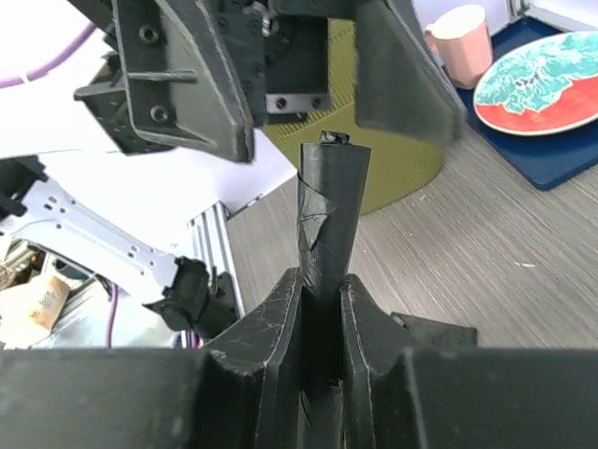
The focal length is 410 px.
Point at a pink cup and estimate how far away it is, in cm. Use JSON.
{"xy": [458, 40], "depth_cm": 62.6}
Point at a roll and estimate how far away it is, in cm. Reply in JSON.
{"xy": [330, 207], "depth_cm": 11.9}
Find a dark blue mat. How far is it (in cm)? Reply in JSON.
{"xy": [583, 149], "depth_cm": 52.9}
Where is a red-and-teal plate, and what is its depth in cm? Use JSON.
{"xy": [557, 71], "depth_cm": 61.9}
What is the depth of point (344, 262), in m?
0.12
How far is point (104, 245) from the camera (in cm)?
48.5
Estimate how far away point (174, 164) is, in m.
0.80
